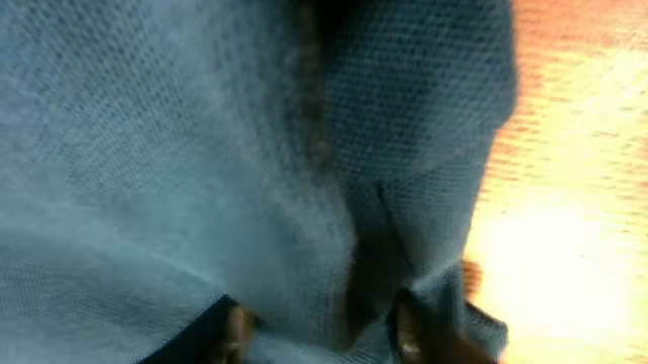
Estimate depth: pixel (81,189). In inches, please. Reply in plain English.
The estimated depth of pixel (81,189) from the camera is 3.4 in.
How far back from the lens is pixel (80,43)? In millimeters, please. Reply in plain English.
The camera is separated from pixel (80,43) by 66 mm.
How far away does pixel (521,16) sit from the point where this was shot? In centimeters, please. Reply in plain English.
From where the picture was taken, pixel (521,16) is about 6.4 cm away.
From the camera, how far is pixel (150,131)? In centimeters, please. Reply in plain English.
From the lens, pixel (150,131) is about 7.4 cm away.
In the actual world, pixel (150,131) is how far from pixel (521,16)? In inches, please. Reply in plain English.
From pixel (150,131) to pixel (521,16) it is 3.2 in.
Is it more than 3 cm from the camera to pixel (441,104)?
yes
